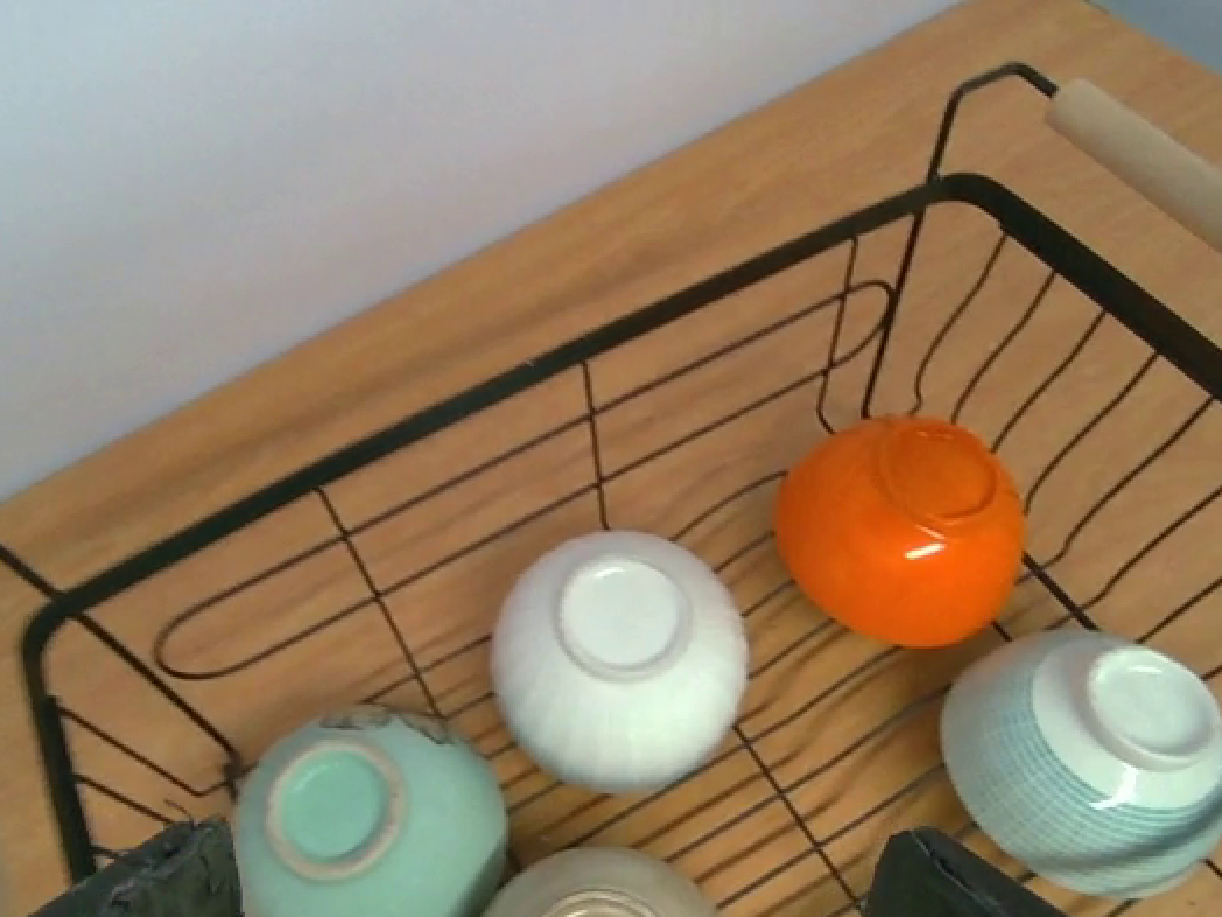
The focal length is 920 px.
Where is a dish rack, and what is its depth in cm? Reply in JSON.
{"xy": [348, 584], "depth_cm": 48.3}
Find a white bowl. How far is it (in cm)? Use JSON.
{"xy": [616, 642], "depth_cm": 36.9}
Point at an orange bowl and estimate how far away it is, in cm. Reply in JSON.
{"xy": [896, 514], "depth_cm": 39.2}
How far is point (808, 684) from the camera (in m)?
0.441
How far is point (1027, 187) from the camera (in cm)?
58.9
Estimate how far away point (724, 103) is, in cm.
62.2
